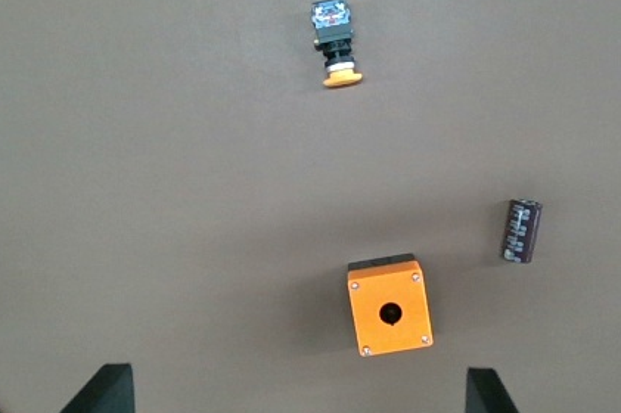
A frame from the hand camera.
So if I just push forward from here, do I pass within 4.8 centimetres of the orange box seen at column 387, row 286? Yes or no? no
Along the tool's pointing axis, how far past the tip is the orange box, in centimetres? 37 centimetres
